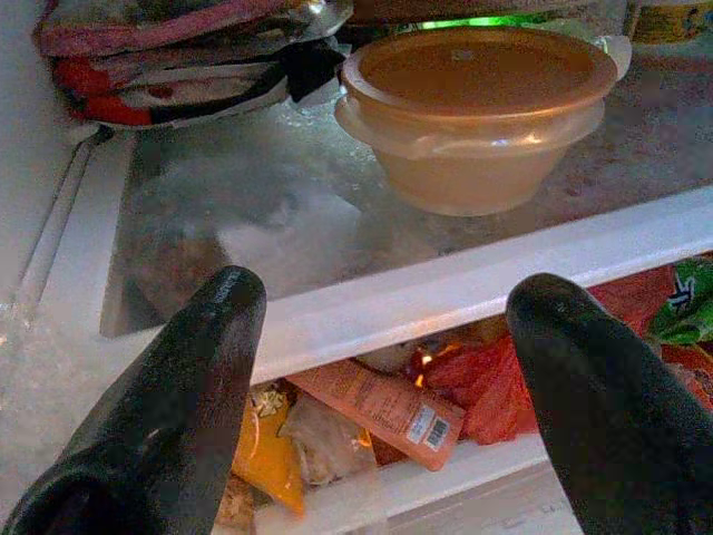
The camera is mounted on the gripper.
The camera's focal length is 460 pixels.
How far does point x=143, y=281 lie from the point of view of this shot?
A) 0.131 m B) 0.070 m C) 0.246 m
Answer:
C
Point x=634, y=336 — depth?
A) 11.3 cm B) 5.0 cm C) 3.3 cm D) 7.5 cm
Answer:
D
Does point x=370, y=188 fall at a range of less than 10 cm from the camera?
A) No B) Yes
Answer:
A
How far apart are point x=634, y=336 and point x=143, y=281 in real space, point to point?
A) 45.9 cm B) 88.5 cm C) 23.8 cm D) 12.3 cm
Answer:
C
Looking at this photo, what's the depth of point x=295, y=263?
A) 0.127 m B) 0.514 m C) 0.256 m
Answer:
C
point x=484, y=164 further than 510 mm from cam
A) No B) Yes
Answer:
A
